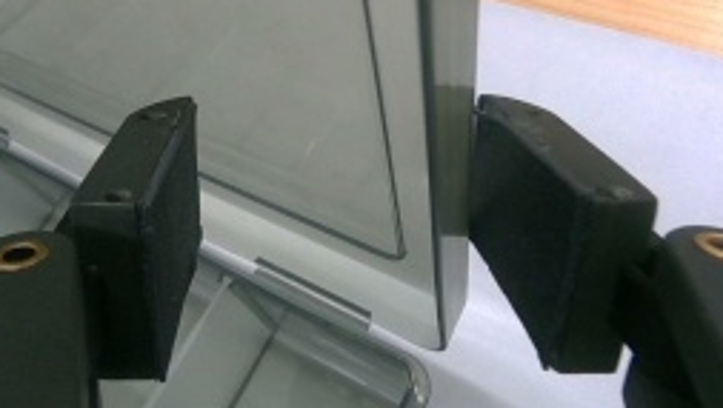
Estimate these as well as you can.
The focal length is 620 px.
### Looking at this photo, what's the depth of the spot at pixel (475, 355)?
17.4 cm

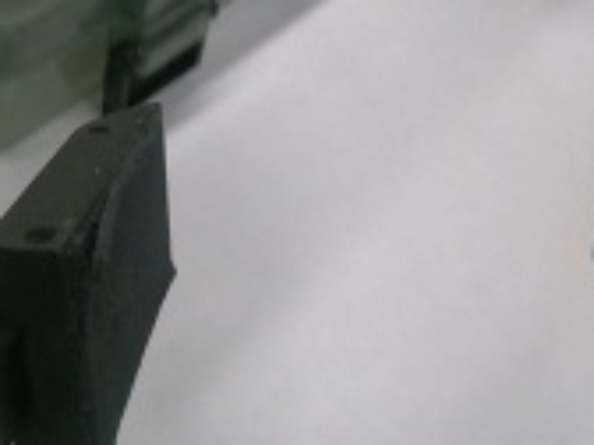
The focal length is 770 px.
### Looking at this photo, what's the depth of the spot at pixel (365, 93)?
20.3 cm

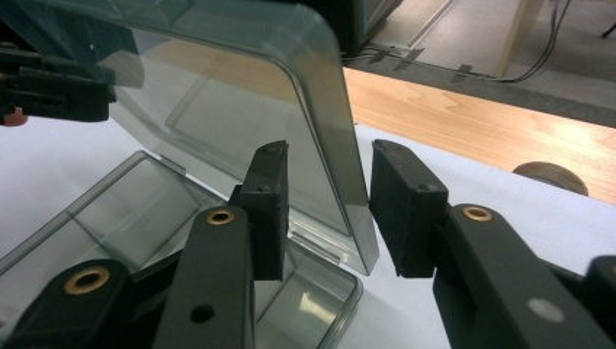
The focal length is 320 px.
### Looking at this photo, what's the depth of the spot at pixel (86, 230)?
20.4 cm

